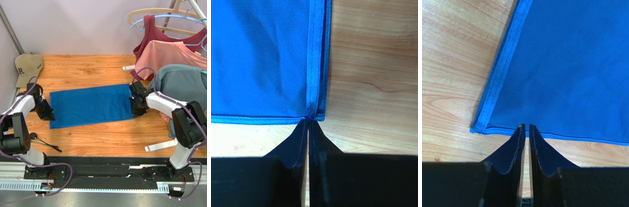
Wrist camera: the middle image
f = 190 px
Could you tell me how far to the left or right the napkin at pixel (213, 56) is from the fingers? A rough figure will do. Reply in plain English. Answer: 7 centimeters left, approximately.
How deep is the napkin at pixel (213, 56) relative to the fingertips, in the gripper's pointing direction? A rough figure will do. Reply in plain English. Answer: 3 centimeters from the fingertips.
